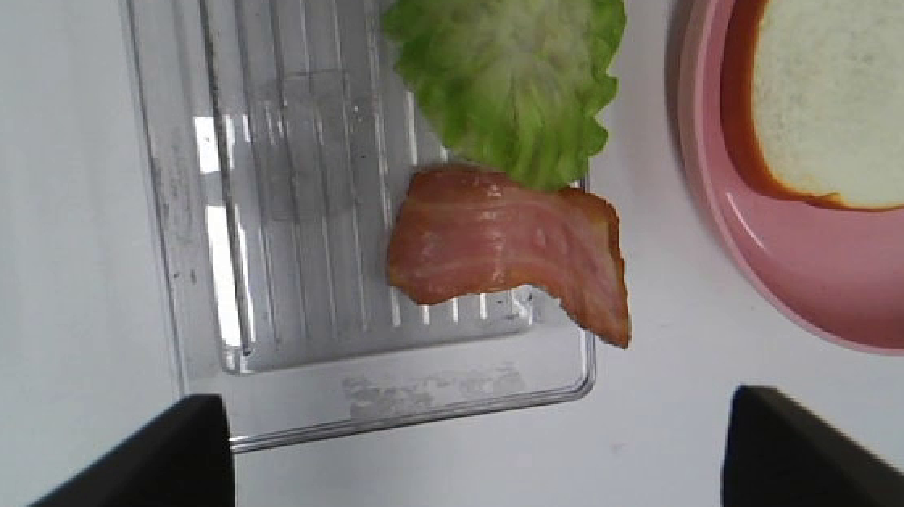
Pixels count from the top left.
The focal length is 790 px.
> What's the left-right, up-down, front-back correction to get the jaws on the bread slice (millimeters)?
144 mm to the right, 22 mm up and 195 mm forward to reach the bread slice.
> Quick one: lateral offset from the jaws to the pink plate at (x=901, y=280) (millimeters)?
Should be 182 mm to the right.
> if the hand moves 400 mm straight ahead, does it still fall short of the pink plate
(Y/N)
N
